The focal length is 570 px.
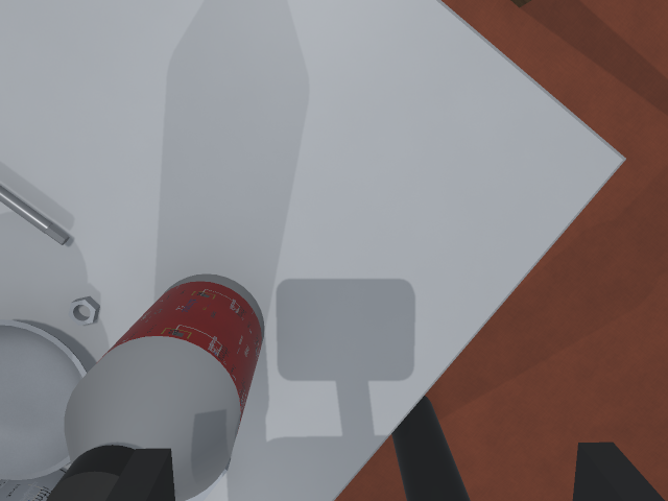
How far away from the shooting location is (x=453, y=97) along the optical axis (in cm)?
28.1

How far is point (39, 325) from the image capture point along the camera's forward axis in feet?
0.988

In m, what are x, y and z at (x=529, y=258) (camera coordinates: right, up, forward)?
(0.103, -0.004, 0.299)

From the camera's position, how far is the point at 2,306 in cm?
29.9

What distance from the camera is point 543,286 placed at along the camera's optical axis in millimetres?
1057

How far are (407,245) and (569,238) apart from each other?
840 mm

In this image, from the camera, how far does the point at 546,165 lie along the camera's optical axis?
289 millimetres

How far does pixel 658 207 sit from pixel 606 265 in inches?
5.38

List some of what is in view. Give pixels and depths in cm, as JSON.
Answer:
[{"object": "bottle", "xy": [166, 390], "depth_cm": 18.4}, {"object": "bowl", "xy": [33, 400], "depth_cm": 30.6}, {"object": "nut", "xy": [78, 315], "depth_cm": 29.7}]

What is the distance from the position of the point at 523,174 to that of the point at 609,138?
82.8 centimetres

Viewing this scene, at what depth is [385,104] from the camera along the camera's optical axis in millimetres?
281

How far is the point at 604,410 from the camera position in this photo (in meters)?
1.113

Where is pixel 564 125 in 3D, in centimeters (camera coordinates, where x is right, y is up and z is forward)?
(11.6, 6.3, 28.5)

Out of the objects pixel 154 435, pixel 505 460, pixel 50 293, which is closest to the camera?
pixel 154 435

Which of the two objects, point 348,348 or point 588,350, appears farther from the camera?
point 588,350

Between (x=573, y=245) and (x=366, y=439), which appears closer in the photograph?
(x=366, y=439)

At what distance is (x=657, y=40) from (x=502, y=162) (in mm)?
883

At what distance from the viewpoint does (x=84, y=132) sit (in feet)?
0.922
